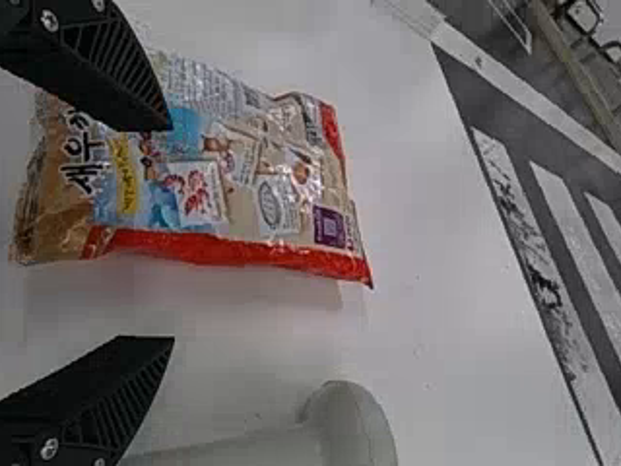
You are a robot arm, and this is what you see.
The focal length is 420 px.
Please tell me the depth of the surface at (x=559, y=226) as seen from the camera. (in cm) 290.4 centimetres.
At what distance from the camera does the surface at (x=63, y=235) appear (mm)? 196 millimetres.
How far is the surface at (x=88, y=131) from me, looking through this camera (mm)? 216 millimetres.
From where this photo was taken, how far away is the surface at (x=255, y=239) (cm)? 24.5 centimetres.
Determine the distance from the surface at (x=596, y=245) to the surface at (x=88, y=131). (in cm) 378.1 centimetres.
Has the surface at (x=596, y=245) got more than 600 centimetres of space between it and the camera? No.
